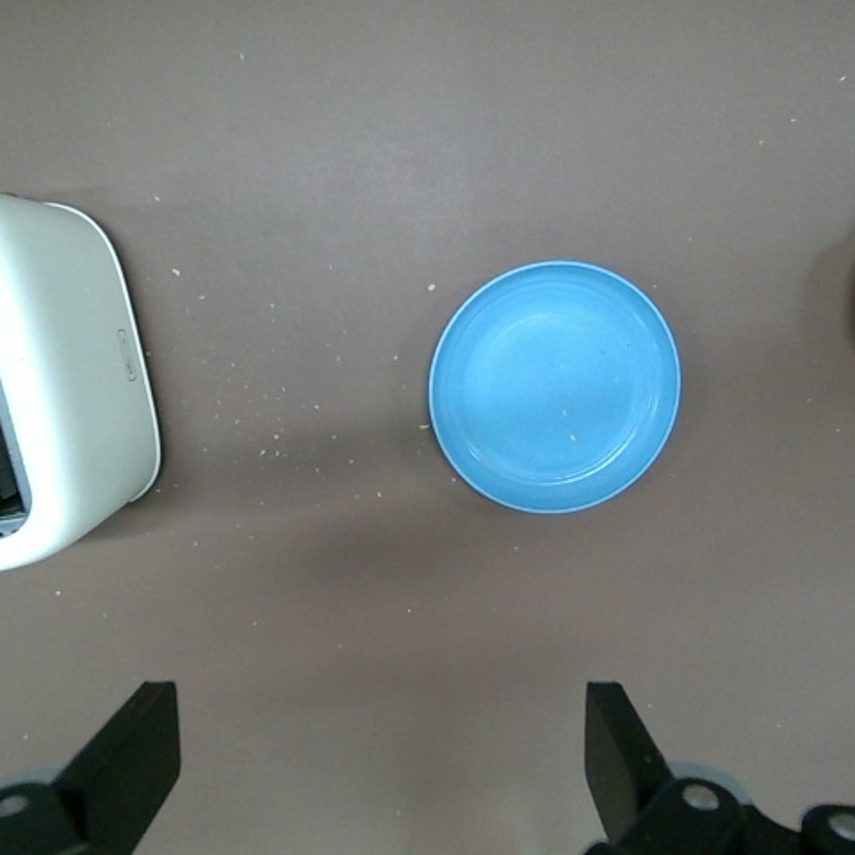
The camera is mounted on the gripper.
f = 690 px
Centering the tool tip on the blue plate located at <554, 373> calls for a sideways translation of 11 cm to the right.
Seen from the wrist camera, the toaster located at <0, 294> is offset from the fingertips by 22 cm to the left.
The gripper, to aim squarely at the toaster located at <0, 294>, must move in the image up.
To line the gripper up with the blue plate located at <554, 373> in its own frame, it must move 8 cm up.
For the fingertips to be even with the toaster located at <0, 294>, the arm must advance 22 cm.
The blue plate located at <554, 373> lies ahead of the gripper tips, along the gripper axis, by 40 cm.
